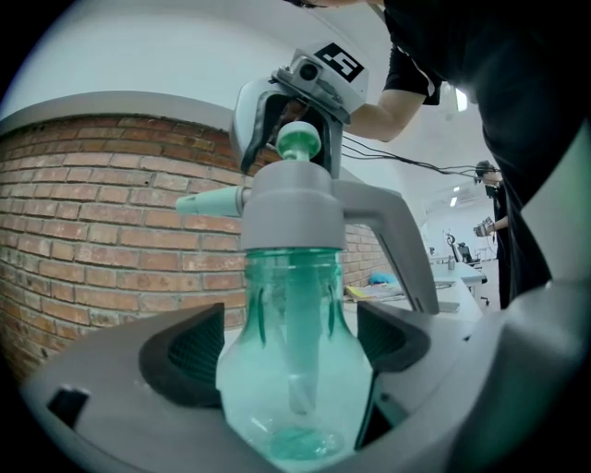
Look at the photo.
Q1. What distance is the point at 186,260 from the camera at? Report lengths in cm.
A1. Maybe 33.2 cm.

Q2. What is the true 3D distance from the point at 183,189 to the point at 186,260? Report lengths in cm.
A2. Roughly 21.4 cm in a straight line.

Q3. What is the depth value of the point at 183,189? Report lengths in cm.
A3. 35.1 cm from the camera.

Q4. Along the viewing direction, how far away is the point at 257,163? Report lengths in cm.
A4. That's 52.2 cm.

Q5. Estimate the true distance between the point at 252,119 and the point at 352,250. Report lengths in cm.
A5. That's roughly 85.8 cm.

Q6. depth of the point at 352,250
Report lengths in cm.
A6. Estimated at 82.6 cm.

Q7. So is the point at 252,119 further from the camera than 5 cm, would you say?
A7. yes

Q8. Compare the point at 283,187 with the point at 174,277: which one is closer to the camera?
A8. The point at 283,187 sits closer.

